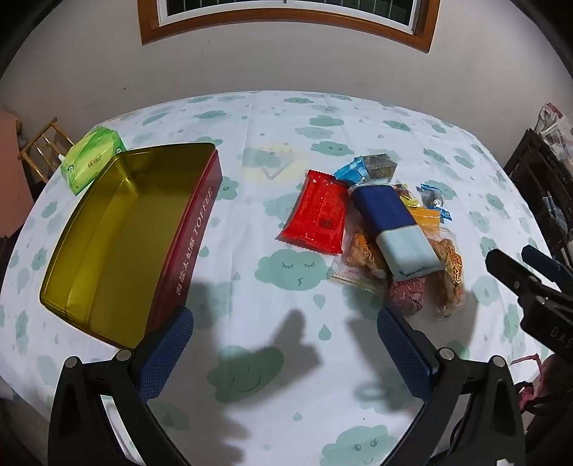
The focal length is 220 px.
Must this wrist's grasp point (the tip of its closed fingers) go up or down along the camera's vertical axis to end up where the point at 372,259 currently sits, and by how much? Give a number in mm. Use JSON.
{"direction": "up", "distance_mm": 20}

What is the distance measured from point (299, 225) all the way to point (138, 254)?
7.33 inches

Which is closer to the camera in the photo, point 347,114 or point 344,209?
point 344,209

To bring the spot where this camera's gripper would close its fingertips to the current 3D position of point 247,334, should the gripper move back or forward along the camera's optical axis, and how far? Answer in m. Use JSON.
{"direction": "forward", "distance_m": 0.042}

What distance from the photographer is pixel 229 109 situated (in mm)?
413

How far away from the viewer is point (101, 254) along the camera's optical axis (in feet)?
0.685

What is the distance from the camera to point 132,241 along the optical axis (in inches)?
8.76

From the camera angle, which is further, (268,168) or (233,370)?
(268,168)

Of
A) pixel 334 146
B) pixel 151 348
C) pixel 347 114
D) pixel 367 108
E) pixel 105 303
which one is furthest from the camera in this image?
pixel 367 108

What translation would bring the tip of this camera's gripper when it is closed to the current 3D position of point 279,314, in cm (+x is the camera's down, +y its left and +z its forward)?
(2.6, 0.5, 5.3)

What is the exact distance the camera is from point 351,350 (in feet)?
0.545

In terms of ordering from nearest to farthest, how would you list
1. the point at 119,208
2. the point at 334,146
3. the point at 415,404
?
the point at 415,404, the point at 119,208, the point at 334,146

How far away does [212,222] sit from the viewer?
237 millimetres

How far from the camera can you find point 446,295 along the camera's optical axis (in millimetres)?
175

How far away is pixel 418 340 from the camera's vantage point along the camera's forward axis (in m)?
0.071

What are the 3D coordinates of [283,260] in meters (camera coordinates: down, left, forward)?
(0.016, 0.003, 0.213)

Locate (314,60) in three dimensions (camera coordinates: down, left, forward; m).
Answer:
(-0.929, -0.146, 0.826)

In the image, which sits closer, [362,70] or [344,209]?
[344,209]

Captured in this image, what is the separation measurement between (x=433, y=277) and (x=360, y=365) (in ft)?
0.380

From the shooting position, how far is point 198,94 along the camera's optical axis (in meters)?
0.933

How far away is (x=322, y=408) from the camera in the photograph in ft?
0.454

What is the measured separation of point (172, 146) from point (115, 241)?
0.142 metres

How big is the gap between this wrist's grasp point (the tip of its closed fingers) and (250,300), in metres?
0.068

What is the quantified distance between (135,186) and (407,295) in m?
0.367

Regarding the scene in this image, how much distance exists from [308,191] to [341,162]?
0.326ft

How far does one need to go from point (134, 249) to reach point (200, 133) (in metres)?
0.253

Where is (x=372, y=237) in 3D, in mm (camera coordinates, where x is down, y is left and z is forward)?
(-6, -86, 205)
